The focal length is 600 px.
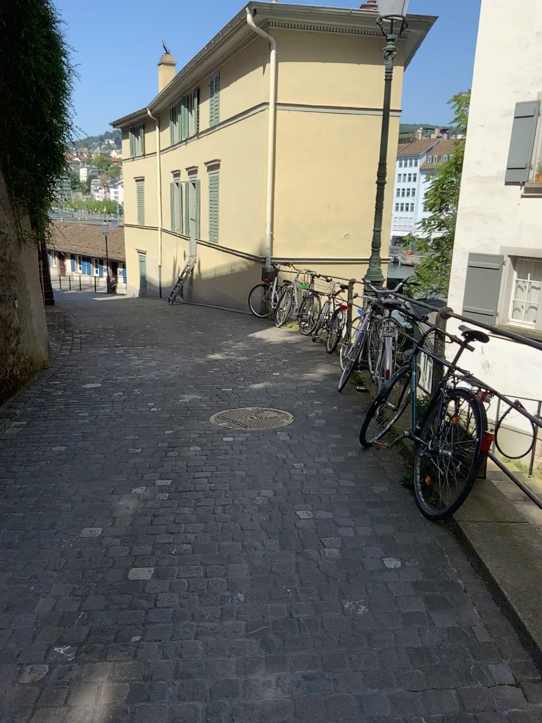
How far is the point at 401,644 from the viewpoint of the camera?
2.16 meters

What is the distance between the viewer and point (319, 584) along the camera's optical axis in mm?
2551

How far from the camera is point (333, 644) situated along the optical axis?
217cm

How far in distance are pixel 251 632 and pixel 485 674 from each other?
822 mm

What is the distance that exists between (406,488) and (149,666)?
75.8 inches

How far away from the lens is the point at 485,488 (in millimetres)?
3375

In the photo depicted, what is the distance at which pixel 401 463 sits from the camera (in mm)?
3969

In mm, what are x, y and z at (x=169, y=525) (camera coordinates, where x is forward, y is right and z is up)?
(3092, -527, -851)

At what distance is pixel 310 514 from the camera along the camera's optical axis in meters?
3.22

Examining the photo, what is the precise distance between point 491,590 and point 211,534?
51.8 inches

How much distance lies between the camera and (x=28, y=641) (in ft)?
7.25

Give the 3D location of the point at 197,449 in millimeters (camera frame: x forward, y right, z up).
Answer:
(4254, -526, -632)

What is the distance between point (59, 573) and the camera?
2654mm

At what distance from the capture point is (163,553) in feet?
9.23

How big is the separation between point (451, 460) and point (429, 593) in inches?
32.3

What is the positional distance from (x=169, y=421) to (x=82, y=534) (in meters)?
1.96

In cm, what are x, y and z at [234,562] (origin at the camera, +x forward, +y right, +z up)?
(274, -17, -92)
